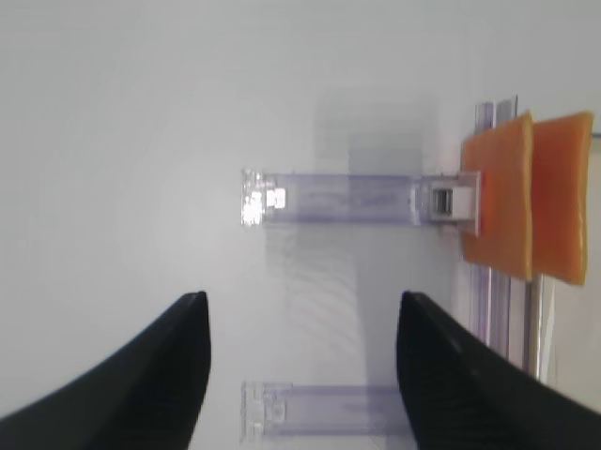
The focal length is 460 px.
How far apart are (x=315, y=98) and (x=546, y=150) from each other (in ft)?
0.50

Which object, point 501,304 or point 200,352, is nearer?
point 200,352

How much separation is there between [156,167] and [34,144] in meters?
0.08

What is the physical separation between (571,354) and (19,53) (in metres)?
0.44

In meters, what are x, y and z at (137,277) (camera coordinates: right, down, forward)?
(-0.114, 0.051, 0.323)

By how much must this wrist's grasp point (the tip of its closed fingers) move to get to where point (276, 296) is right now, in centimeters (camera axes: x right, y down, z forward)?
(-1.9, 3.8, 20.5)

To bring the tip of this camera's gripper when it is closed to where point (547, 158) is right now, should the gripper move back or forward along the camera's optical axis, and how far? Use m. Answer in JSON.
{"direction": "forward", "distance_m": 0.113}

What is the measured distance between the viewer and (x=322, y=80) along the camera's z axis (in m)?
0.32

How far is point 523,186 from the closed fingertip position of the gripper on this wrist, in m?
0.16

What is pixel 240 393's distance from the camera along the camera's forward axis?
0.33 metres

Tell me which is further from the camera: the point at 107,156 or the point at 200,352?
the point at 107,156

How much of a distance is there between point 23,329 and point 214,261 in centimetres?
14.0

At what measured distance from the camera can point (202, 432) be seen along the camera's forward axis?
12.91 inches

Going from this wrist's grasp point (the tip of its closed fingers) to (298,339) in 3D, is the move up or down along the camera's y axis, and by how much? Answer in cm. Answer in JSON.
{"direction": "down", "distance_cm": 6.9}

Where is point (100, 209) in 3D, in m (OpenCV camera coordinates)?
(-0.139, 0.004, 0.321)

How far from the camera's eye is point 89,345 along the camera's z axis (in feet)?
1.06

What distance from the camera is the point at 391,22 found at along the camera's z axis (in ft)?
1.05

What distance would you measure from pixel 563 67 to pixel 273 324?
272 millimetres

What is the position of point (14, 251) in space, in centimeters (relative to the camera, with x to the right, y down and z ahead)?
(-19.8, 3.3, 32.0)

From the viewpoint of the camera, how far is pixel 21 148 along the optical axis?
318 mm

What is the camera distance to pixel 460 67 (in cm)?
32.3

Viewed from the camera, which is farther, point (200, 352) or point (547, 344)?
point (547, 344)

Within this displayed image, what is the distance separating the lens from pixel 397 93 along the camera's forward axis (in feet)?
1.06

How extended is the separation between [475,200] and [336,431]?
0.626 feet

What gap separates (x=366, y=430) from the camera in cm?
33.2
